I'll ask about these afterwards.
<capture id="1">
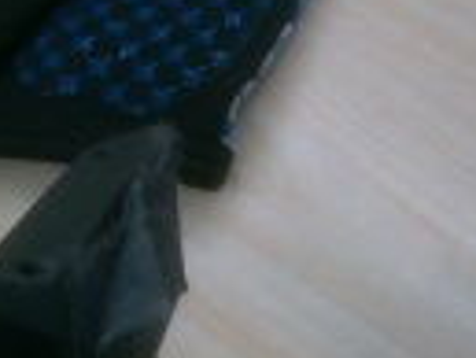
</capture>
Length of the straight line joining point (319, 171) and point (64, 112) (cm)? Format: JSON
{"answer_cm": 4.8}

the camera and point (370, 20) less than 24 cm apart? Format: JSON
{"answer": true}

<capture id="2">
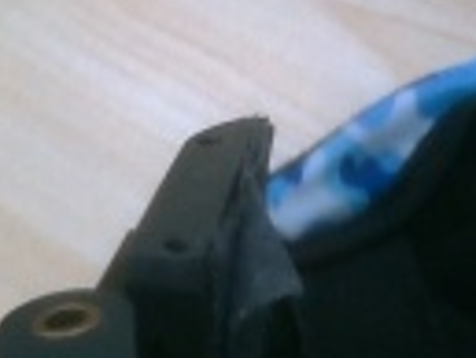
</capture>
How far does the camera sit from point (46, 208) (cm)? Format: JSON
{"answer_cm": 16.7}

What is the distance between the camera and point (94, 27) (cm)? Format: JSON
{"answer_cm": 18.1}

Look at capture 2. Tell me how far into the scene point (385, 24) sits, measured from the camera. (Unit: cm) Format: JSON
{"answer_cm": 16.0}

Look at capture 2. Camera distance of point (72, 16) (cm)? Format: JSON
{"answer_cm": 18.4}

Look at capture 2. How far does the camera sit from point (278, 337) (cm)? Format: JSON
{"answer_cm": 12.0}

